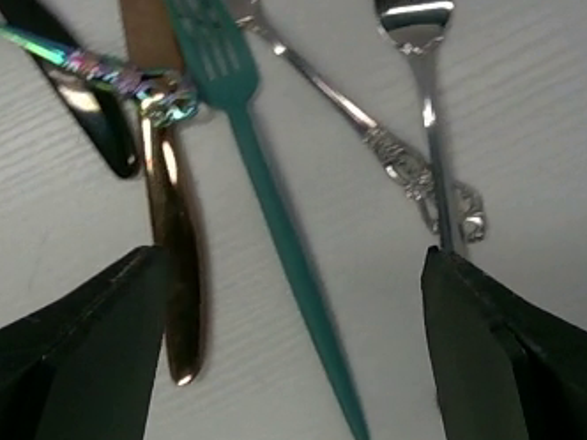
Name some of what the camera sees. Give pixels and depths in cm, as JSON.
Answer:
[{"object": "teal fork", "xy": [264, 172], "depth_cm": 24.0}]

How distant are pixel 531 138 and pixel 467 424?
150 mm

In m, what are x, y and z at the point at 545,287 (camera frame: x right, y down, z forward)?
(0.086, 0.023, 0.239)

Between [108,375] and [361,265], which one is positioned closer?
[108,375]

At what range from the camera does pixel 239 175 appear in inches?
9.74

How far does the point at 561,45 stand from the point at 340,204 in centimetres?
9.2

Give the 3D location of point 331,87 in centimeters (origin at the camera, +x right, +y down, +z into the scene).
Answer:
(1.3, -4.6, 23.9)

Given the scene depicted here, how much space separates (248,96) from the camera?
0.241 m

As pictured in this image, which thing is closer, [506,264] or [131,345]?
[131,345]

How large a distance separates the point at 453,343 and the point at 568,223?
141mm

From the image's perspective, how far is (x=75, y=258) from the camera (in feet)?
0.846

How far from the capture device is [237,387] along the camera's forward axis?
256 millimetres

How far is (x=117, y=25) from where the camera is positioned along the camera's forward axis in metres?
0.247

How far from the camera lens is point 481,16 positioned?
0.231 m

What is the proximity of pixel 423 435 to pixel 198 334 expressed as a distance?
0.086 m

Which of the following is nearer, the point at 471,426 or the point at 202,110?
the point at 471,426

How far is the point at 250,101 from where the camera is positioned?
0.799 ft

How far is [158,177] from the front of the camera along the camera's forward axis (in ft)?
0.811
